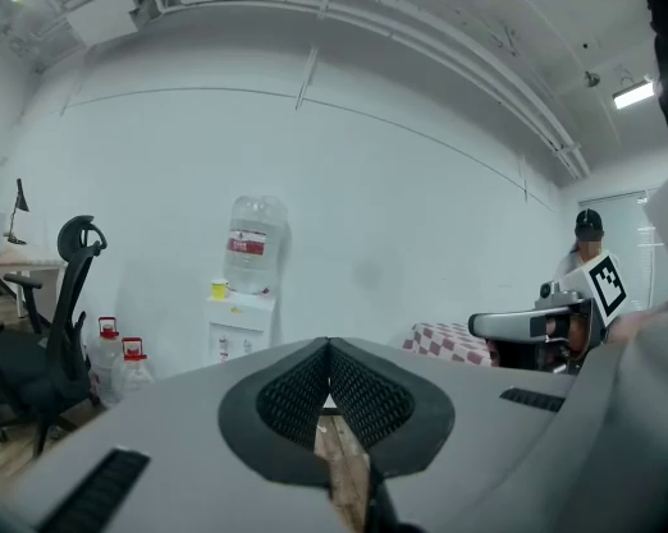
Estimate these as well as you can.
Operator: camera to pixel [287, 99] distance pls
Robot: Maybe 39.0 inches.
Operator: What's the range from the camera to pixel [312, 322]?
Robot: It's 44.3 inches away.
Operator: The dispenser at [237, 324] — depth?
Robot: Maybe 30.0 inches.
Operator: Estimate the true distance between the dispenser at [237, 324] and pixel [475, 165].
Robot: They're about 82.7 inches apart.
Operator: how far apart pixel [312, 322] and pixel [287, 99]
Robot: It's about 57.8 inches.
Operator: What's the depth of pixel [323, 306] in this frame?
Robot: Pixel [323, 306] sits about 44.6 inches away.
